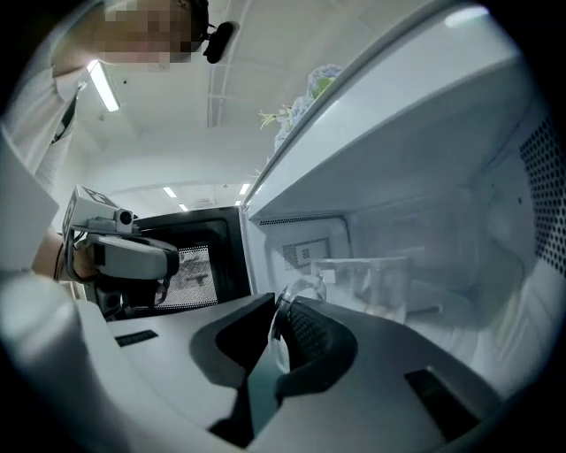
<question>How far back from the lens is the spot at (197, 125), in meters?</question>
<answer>2.069</answer>
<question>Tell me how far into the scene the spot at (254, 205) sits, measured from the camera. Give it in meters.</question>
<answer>0.175</answer>
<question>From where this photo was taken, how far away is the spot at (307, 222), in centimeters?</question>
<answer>27.0</answer>
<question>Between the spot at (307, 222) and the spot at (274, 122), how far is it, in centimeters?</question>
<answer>346.2</answer>
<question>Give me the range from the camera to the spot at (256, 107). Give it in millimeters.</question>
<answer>2137</answer>
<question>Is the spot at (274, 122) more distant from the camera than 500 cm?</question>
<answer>no</answer>
